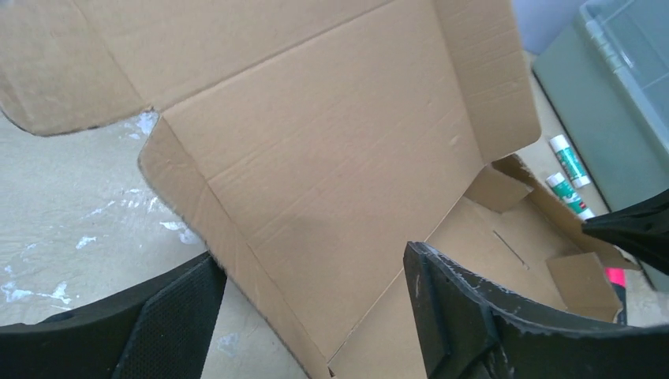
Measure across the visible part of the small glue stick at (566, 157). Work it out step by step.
Physical size ≈ 7.9 cm
Edges: (555, 137), (583, 184)
Apparent size = √((583 - 555)² + (184 - 137)²) = 55 px
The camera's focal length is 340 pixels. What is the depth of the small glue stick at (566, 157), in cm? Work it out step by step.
Depth = focal length · physical size / apparent size = 340 · 7.9 / 55 = 48.8 cm
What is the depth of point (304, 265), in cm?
21.3
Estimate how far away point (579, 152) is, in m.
0.526
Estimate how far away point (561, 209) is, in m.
0.365
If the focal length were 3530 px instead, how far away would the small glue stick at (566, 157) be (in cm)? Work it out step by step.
Depth = focal length · physical size / apparent size = 3530 · 7.9 / 55 = 507.0 cm
